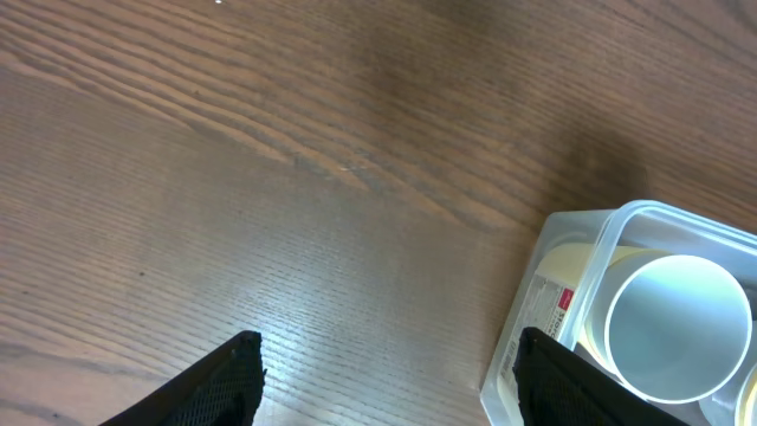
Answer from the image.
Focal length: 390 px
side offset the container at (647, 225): Right by 150 millimeters.
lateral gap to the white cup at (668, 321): Right by 175 millimeters.
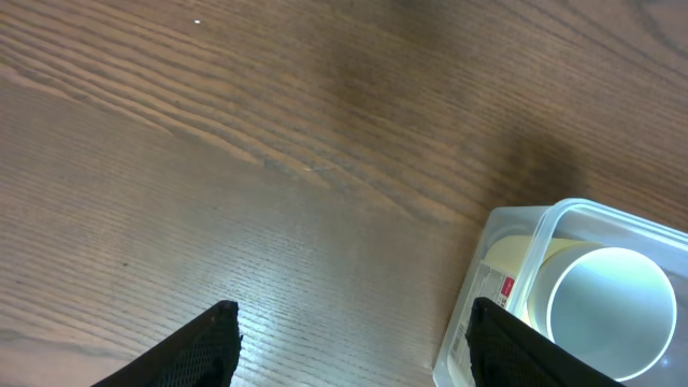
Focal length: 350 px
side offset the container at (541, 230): Right by 118 millimeters.
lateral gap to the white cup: Right by 173 millimeters.
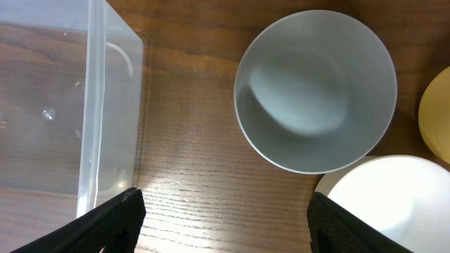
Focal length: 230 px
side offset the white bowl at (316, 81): Right by 87 millimeters.
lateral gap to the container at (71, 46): Left by 143 millimeters.
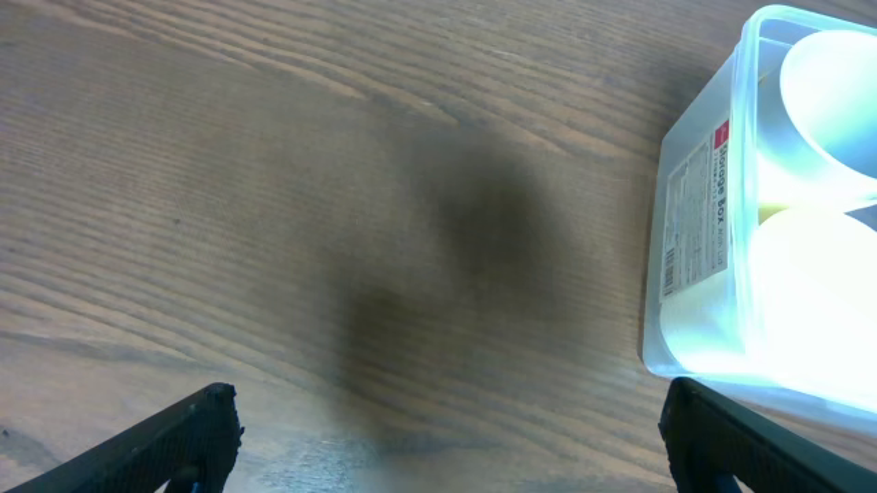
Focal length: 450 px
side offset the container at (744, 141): Right by 133 millimeters.
